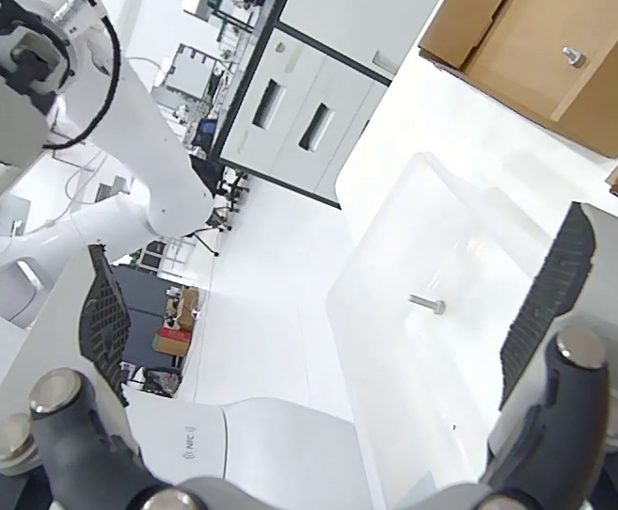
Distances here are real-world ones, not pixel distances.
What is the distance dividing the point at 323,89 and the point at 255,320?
2.64 m

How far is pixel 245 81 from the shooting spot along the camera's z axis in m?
1.07

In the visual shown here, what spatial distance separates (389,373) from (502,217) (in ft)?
0.61

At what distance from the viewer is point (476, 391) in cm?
38.9

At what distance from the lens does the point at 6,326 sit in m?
0.50

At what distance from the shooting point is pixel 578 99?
29.4cm

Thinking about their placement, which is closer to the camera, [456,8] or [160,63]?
[456,8]

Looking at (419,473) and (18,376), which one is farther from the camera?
(419,473)

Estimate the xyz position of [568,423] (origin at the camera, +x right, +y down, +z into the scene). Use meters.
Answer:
(0.038, 0.026, 0.066)

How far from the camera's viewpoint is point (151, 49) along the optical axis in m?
5.61

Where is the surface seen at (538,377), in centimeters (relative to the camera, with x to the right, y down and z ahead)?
(3.8, 2.1, 7.5)

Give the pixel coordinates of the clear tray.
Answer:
(413, 191)

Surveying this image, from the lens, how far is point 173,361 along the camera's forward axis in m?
4.91

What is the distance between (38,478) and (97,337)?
0.03 m

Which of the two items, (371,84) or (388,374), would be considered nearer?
(388,374)

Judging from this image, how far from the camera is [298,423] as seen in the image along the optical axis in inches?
21.23

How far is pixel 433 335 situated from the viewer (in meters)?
0.47
